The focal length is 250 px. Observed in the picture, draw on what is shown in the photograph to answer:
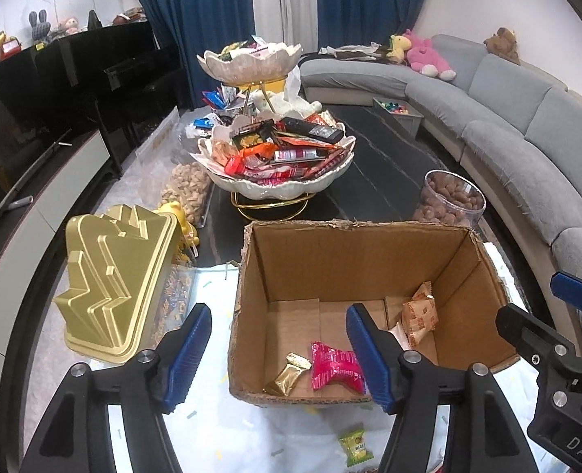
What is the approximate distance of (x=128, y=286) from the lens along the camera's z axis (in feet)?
0.701

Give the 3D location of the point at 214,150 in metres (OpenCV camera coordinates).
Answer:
(-0.129, -0.146, 0.395)

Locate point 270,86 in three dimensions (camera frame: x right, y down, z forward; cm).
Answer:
(-6.5, -50.7, 73.9)

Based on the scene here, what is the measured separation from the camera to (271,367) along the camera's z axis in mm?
263

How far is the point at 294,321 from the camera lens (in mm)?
301

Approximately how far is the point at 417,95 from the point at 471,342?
1.618m

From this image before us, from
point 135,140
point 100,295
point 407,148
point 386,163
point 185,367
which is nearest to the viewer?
point 185,367

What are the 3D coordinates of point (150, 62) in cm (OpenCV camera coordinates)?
(-103.3, -132.9, 133.0)

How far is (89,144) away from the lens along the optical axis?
0.992m

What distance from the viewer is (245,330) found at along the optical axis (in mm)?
180

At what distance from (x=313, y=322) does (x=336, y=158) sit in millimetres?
250

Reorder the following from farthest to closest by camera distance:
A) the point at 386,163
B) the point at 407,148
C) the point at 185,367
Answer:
the point at 407,148, the point at 386,163, the point at 185,367

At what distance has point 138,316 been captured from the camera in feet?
0.682

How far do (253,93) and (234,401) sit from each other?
80.6cm

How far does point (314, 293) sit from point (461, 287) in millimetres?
180

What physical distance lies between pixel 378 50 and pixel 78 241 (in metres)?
2.250

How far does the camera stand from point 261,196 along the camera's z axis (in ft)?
1.172

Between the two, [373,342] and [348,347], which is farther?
[348,347]

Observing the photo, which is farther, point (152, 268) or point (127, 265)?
point (152, 268)

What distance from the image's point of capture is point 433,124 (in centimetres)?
123.0

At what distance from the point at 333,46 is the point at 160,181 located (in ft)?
7.754

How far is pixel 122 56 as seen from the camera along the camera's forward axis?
4.247 ft
